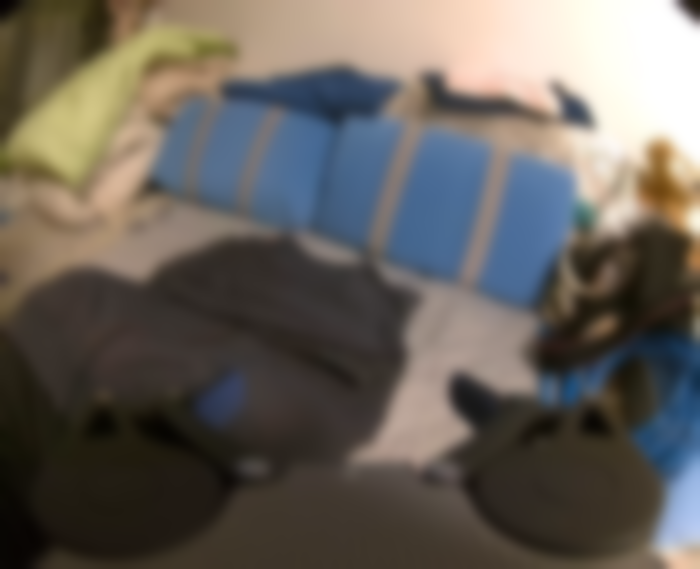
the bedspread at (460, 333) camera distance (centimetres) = 55
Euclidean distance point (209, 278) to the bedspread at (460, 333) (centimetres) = 45
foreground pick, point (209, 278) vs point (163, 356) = point (163, 356)
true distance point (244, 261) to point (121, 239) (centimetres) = 42
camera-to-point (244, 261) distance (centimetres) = 59
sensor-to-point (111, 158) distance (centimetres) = 70
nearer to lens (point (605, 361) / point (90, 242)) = point (605, 361)
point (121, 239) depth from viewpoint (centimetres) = 70
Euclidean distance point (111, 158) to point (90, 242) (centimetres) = 28
